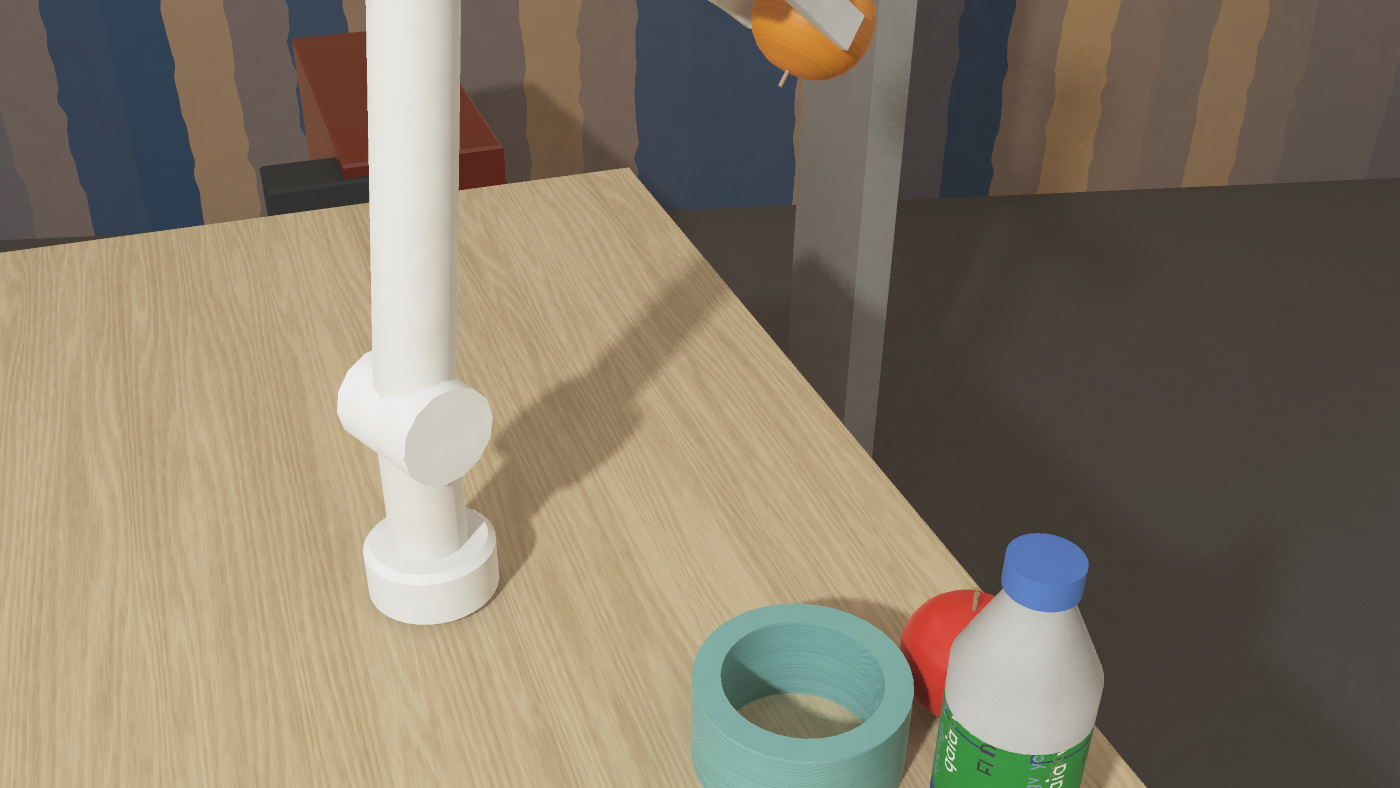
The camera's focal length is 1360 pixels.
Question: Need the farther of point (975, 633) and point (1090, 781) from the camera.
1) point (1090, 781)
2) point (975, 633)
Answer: 1

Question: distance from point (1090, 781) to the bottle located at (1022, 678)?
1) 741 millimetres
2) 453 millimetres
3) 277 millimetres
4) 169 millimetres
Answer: 4

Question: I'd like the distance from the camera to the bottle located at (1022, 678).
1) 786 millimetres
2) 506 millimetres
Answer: 2

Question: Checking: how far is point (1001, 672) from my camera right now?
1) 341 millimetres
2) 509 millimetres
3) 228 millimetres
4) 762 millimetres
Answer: 2

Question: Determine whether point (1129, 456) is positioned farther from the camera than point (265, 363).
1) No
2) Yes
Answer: 2

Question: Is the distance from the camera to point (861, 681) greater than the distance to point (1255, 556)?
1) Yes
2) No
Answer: 2

